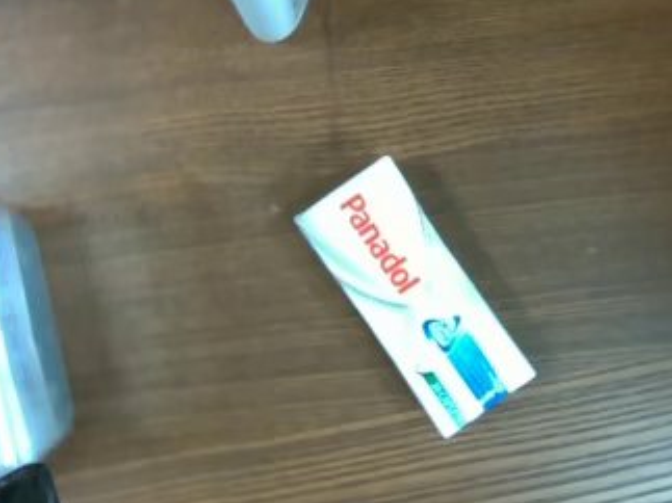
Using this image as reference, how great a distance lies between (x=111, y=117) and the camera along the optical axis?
320 mm

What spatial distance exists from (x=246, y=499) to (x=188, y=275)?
4.33 inches

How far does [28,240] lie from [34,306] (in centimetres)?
3.1

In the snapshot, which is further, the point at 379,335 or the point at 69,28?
the point at 69,28

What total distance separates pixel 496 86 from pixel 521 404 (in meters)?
0.15

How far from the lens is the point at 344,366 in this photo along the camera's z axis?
0.32 meters

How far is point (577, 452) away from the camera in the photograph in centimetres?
32.3

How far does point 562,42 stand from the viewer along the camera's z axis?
31.7cm

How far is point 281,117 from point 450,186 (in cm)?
8.5

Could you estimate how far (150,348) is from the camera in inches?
12.73

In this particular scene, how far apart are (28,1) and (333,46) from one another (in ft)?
0.46

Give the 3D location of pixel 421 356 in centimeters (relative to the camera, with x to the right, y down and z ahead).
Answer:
(3.8, 4.6, 29.5)

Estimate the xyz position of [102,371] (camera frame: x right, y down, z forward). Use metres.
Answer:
(-0.107, 0.055, 0.324)

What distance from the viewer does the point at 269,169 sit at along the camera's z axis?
320 millimetres

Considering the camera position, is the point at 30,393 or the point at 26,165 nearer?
the point at 30,393

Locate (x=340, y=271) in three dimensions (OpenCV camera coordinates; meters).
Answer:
(0.003, 0.009, 0.294)

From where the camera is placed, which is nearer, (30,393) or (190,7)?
(30,393)

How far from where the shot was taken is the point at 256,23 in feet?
0.95

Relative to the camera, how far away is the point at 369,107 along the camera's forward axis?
0.32 metres

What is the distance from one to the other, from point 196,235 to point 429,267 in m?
0.11

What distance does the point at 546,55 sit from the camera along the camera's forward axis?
0.32 meters
